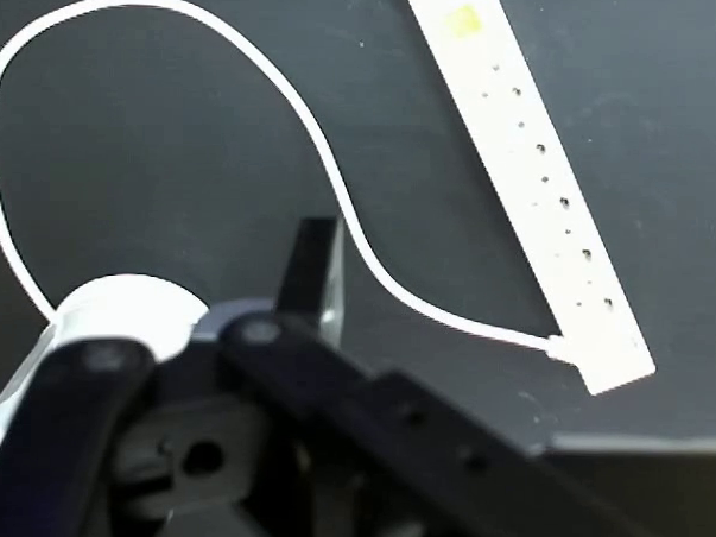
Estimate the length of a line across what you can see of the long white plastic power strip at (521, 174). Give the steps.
True size: about 5.1 cm
Opposite edges: (493, 187), (564, 156)
Size in the image = sqrt((564 - 493)^2 + (187 - 156)^2) = 77 px
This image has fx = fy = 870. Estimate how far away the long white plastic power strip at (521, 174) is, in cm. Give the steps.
Distance from the camera = focal length * true size / size in the image = 870 * 5.1 / 77 = 57.6 cm
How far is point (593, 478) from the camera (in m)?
0.090
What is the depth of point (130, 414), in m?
0.100
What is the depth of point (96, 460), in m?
0.090
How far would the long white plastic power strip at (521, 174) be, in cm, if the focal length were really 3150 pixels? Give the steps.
Distance from the camera = focal length * true size / size in the image = 3150 * 5.1 / 77 = 208.6 cm
